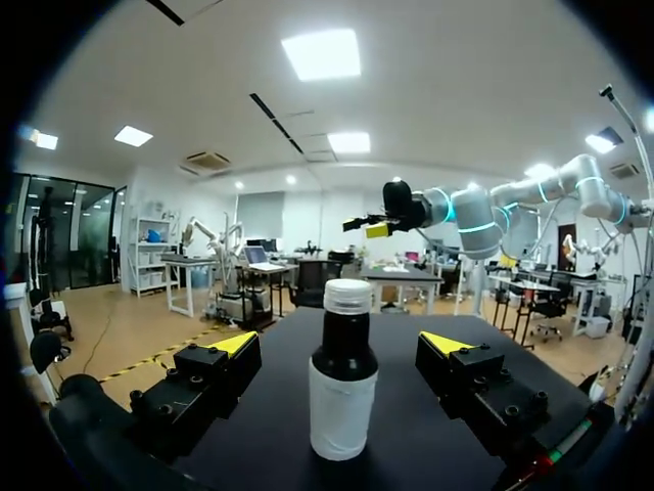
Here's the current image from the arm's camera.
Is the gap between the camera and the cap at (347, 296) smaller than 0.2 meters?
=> yes
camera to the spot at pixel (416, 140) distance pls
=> around 2.33 meters
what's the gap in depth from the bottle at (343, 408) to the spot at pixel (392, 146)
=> around 2.44 meters
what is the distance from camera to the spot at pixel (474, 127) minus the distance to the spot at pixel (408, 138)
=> around -0.56 meters
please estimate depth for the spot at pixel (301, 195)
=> around 4.28 meters
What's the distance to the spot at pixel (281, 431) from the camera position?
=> around 0.21 meters
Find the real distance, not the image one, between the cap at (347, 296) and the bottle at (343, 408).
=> around 0.09 meters
